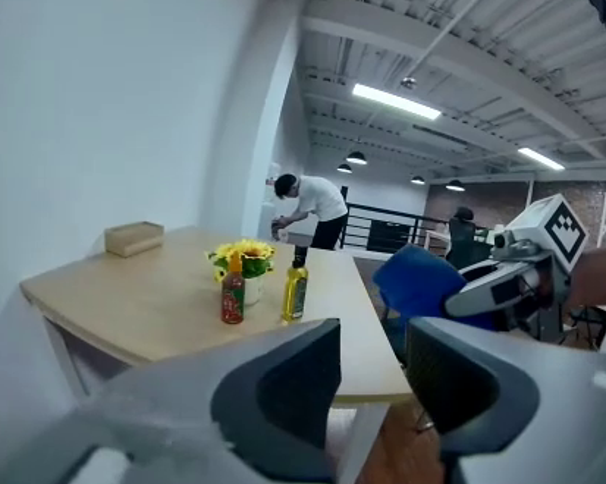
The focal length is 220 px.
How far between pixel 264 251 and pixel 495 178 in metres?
5.819

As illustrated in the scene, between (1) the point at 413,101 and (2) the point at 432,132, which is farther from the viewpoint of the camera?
(2) the point at 432,132

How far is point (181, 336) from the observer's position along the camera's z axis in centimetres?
49.5

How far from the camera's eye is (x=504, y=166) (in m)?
3.581

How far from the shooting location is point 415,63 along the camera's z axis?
1567 millimetres

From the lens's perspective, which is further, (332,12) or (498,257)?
(332,12)

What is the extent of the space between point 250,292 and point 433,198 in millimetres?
6112

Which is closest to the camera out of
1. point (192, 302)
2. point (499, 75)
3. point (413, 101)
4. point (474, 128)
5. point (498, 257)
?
point (498, 257)

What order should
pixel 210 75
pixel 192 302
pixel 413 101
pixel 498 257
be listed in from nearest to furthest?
1. pixel 498 257
2. pixel 192 302
3. pixel 210 75
4. pixel 413 101

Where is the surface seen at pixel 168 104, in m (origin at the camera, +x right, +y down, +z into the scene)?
(-0.665, -0.594, 0.885)

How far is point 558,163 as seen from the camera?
6.219ft

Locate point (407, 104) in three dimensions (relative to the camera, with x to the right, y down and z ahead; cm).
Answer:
(120.4, -166.7, 214.3)

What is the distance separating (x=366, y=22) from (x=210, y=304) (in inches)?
93.51

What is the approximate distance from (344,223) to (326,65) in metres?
2.443

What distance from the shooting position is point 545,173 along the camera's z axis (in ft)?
9.110

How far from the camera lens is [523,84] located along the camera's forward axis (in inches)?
49.09

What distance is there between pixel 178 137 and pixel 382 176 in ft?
14.618

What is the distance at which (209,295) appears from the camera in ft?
2.249

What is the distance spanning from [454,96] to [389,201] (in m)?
2.721

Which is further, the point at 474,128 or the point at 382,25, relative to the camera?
the point at 474,128

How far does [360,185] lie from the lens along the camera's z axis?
4.773 m

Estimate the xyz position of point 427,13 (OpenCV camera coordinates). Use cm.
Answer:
(102.1, -210.8, 115.8)

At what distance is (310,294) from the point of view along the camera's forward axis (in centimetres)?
78.2
